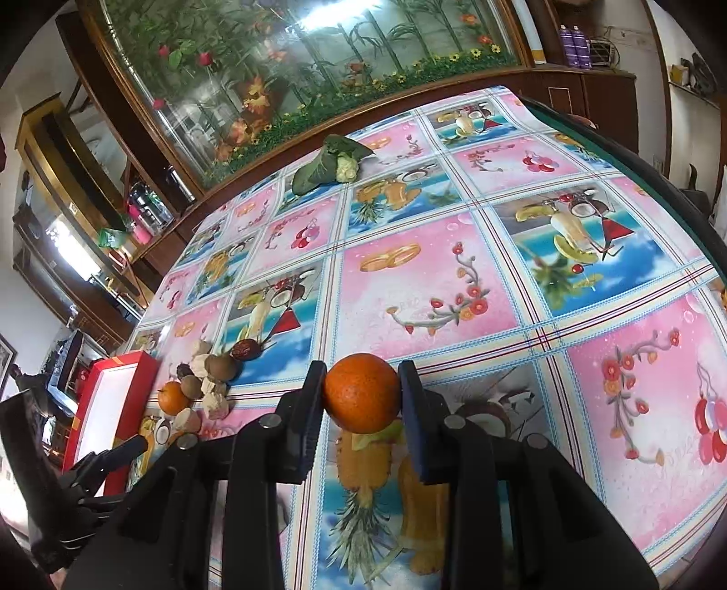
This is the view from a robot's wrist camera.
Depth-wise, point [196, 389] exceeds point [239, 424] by 33 mm.
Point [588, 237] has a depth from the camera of 155 mm.
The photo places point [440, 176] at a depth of 295 mm.
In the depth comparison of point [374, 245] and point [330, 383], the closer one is point [330, 383].
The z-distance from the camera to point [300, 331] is 223 mm.
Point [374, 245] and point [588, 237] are 189 mm apart.
